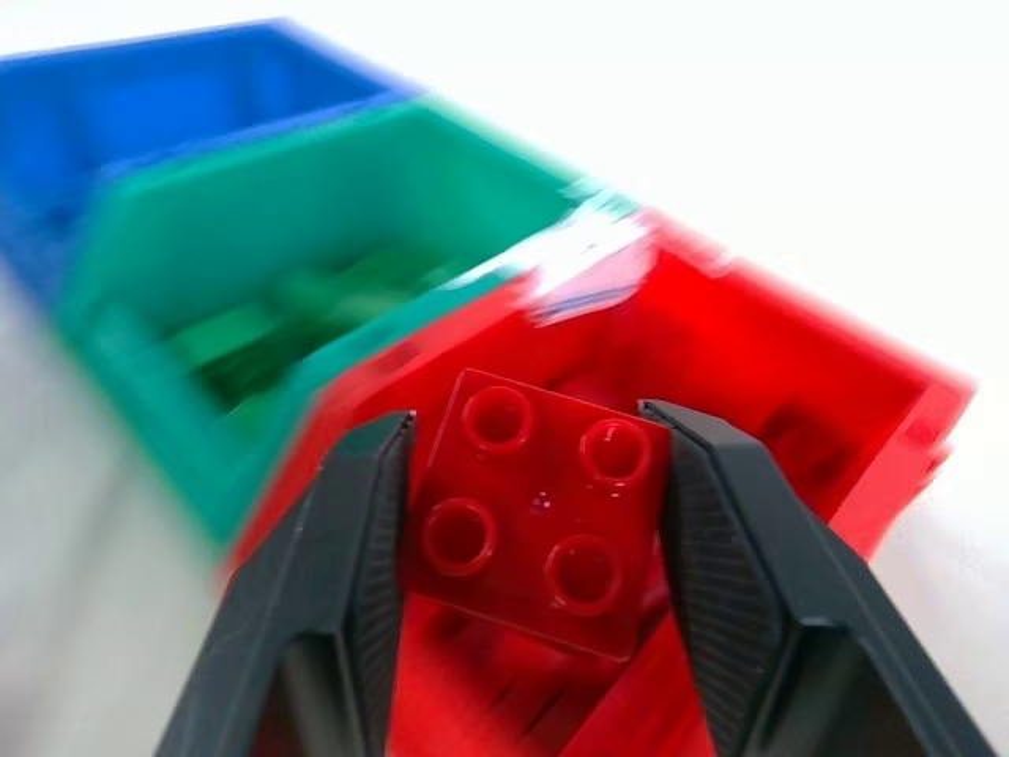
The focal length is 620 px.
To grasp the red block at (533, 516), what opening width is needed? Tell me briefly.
Somewhere near 3 cm.
